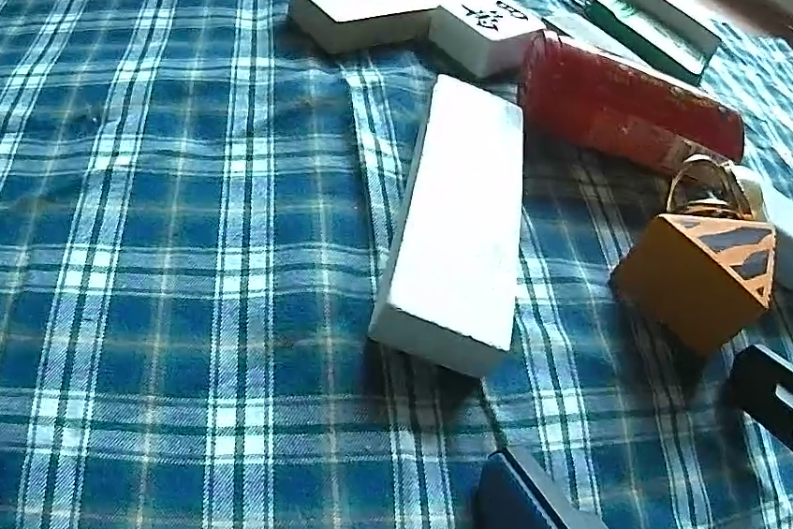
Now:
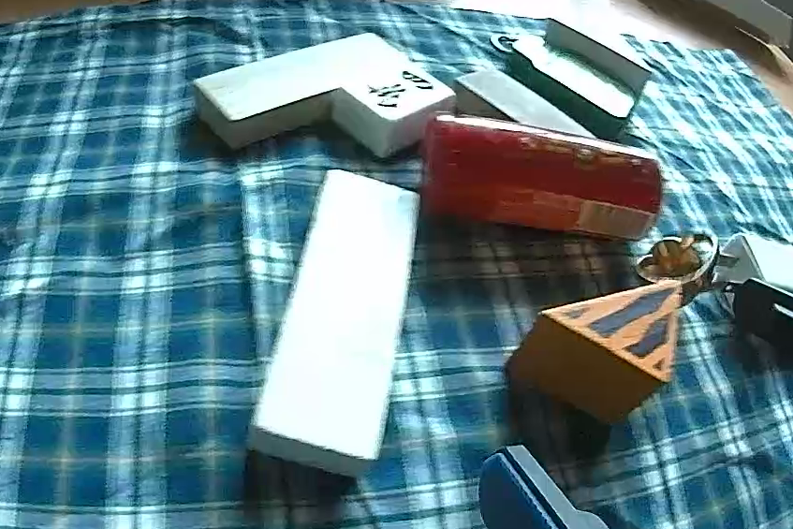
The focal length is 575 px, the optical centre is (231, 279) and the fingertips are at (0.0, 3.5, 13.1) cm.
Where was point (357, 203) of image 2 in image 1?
[467, 109]
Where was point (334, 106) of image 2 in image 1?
[432, 23]
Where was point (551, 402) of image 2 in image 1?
[652, 323]
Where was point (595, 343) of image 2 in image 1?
[706, 256]
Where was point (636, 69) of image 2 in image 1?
[707, 34]
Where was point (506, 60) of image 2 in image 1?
[584, 12]
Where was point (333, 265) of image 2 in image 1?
[450, 164]
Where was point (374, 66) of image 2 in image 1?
out of view
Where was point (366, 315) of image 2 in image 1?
[488, 213]
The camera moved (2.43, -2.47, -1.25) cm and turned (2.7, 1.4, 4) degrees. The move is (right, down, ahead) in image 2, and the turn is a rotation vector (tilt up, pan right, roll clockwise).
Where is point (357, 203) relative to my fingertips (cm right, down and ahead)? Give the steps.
In image 1: (467, 109)
Lens distortion: too large to triangulate
Estimated depth ~ 16.8 cm
Right of the camera = (x - centre x) * depth / focal length = (357 - 231) * 16.8 / 575 = 3.7 cm
Down from the camera = (y - centre y) * depth / focal length = (203 - 279) * 16.8 / 575 = -2.2 cm
Offset = (right, down, depth) - fingertips = (3.7, -2.2, 16.8) - (0.0, 3.5, 13.1) = (3.7, -5.7, 3.7) cm
Would the fingertips close on that exact spot? no
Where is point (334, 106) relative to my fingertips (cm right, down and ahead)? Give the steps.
In image 1: (432, 23)
Lens distortion: too large to triangulate
Estimated depth ~ 20.8 cm
Right of the camera ~ 3.9 cm
Down from the camera ~ -6.5 cm
Offset = (right, down, depth) - fingertips = (3.9, -6.5, 20.8) - (0.0, 3.5, 13.1) = (3.9, -10.0, 7.7) cm
Would the fingertips close on that exact spot? no
